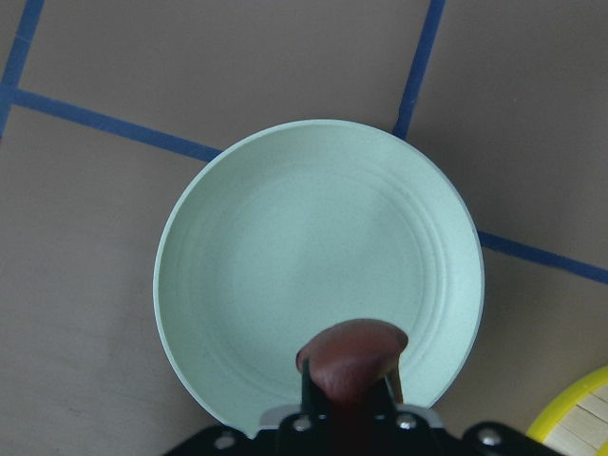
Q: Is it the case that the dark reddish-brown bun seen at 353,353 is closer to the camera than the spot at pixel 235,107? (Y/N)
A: Y
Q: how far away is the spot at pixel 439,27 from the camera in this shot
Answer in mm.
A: The camera is 291 millimetres from the spot at pixel 439,27.
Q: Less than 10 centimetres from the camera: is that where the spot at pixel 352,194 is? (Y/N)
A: N
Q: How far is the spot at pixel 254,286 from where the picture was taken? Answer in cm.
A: Somewhere near 27.8 centimetres.
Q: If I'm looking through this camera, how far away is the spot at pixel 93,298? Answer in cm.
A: Approximately 27.2 centimetres.
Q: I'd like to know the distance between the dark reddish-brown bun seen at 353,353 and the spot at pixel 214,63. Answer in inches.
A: Looks like 8.4 inches.
